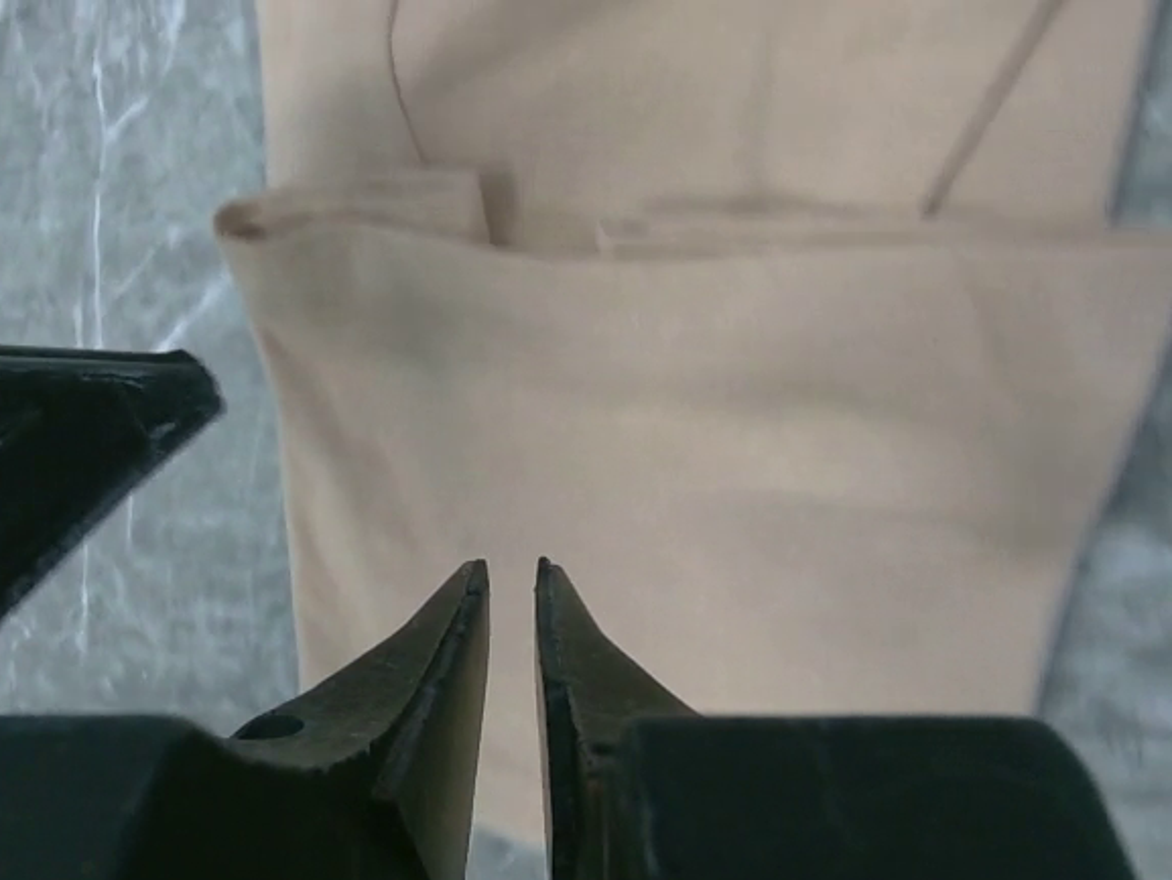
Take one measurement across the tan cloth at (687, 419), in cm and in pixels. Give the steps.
Real size ≈ 25.6 cm
Edges: (281, 419), (1132, 419)
Apparent size = 1132 - 281 = 851 px
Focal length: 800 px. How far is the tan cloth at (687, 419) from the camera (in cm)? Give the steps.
Depth = focal length · real size / apparent size = 800 · 25.6 / 851 = 24.1 cm
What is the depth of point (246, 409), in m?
0.30
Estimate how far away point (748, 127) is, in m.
0.20
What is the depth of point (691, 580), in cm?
23.8
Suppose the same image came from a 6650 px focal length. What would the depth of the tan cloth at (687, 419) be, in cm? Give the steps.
Depth = focal length · real size / apparent size = 6650 · 25.6 / 851 = 200.0 cm
